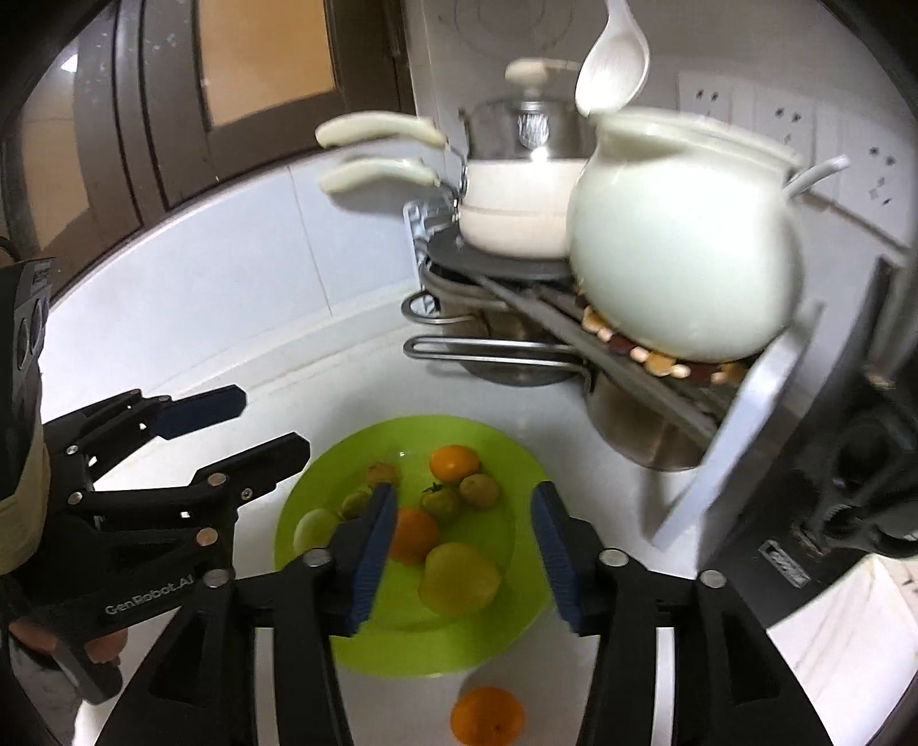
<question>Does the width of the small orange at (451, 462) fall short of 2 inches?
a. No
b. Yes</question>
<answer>b. Yes</answer>
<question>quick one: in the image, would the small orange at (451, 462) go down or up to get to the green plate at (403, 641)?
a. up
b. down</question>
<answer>b. down</answer>
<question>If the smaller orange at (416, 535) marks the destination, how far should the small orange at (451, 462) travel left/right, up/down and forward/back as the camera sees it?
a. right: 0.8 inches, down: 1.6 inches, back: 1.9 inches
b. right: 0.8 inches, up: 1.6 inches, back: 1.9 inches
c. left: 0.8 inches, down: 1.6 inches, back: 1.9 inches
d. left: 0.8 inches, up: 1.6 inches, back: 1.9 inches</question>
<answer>c. left: 0.8 inches, down: 1.6 inches, back: 1.9 inches</answer>
